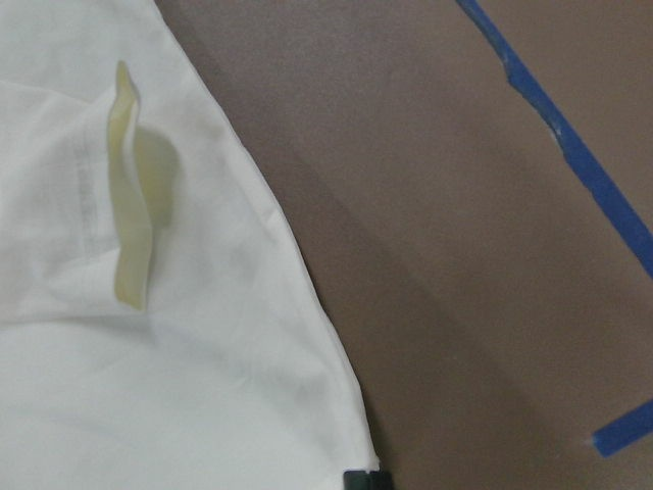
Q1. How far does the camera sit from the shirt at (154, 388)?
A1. 8.4 in

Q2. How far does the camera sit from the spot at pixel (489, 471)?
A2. 7.5 in

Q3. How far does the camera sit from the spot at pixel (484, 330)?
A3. 7.7 in

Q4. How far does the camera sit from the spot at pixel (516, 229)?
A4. 7.8 in

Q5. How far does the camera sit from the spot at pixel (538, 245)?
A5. 7.7 in

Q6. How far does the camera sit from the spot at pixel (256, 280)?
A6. 8.3 in

